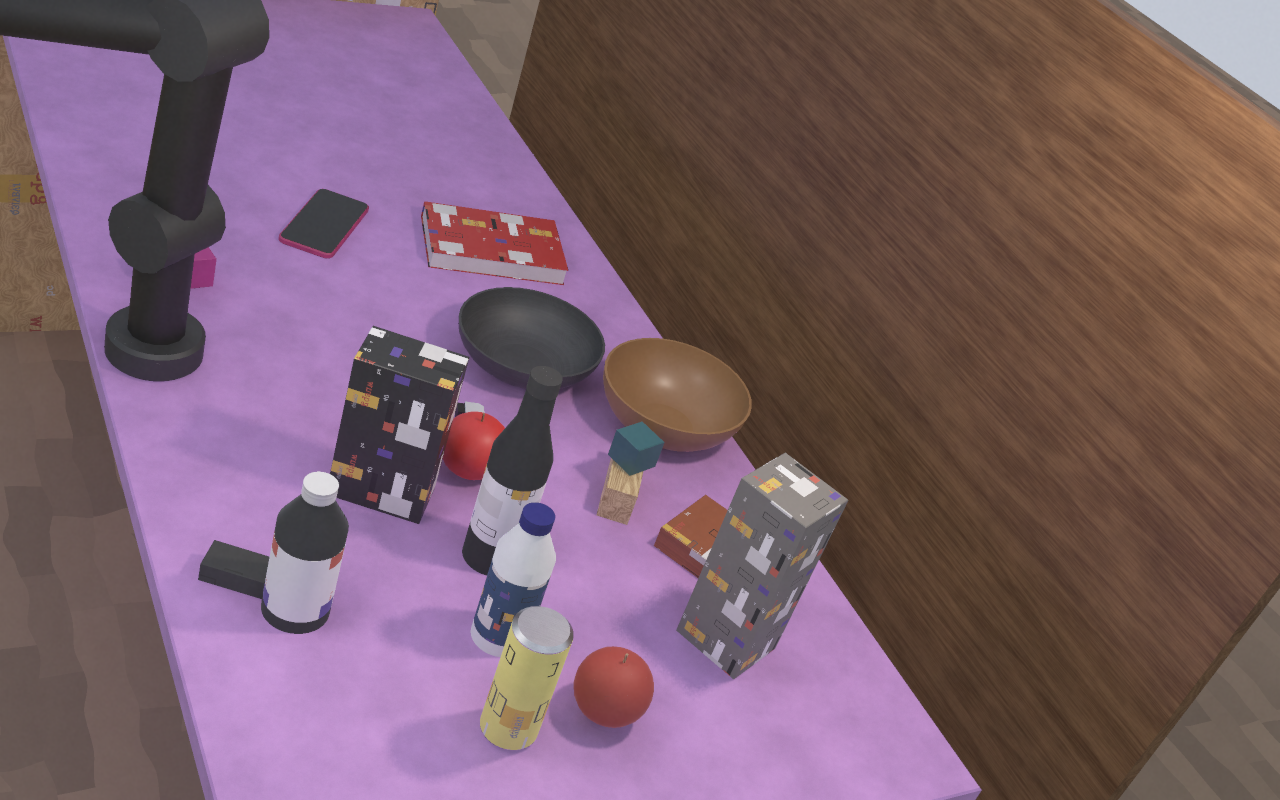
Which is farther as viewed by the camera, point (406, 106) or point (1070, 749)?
point (406, 106)

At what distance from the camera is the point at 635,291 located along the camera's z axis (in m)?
2.324

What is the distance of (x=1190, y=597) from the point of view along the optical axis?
1.407 meters

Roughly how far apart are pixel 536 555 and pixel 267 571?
0.788 feet

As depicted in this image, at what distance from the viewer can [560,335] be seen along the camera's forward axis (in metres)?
1.754

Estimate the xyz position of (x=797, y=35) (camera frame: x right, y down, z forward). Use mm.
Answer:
(211, -488, 1911)

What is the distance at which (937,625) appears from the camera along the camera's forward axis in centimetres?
173.2

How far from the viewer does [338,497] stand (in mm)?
1439

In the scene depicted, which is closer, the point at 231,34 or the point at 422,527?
the point at 231,34

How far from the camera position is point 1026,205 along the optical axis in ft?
5.145

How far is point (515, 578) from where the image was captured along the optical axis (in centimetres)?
127.5

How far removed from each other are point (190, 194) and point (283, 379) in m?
0.252

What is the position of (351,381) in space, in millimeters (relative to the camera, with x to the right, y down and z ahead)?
(-274, -18, 1356)

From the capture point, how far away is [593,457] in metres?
1.611

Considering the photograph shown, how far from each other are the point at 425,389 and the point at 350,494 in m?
0.162

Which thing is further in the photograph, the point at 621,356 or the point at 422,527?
the point at 621,356

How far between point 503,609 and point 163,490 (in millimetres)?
361
